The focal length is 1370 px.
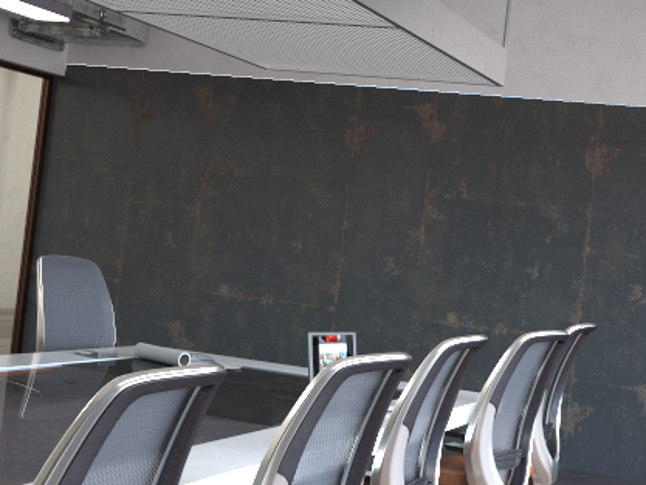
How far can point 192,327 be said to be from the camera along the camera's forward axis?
34.5 feet

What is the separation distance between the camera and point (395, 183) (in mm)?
9961

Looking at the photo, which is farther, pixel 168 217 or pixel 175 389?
pixel 168 217

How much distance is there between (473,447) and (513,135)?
5039mm

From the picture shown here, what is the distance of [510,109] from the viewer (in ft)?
31.7

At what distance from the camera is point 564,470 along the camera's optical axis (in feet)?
30.7

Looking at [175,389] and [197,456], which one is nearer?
[175,389]

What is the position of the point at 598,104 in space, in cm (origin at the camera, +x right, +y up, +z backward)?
(192, 96, -943)

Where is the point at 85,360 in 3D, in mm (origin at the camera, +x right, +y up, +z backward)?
(-1043, -519, -6180)

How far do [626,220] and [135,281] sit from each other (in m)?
3.81

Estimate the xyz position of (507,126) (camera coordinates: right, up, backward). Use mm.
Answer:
(1309, 825, -9666)

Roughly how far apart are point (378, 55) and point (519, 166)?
10.5 ft

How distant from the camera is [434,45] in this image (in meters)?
5.98

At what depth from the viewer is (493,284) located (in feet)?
31.7

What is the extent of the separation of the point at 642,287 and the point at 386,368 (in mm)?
6477

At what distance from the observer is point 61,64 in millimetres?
10948

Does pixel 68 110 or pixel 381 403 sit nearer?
pixel 381 403

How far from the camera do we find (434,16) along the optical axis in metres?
5.93

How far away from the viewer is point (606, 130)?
9.41 metres

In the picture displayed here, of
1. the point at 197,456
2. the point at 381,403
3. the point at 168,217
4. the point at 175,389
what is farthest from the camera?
the point at 168,217

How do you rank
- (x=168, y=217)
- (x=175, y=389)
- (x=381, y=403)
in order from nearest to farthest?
(x=175, y=389), (x=381, y=403), (x=168, y=217)

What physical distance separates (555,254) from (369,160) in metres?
1.55

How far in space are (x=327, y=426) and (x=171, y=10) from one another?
315cm
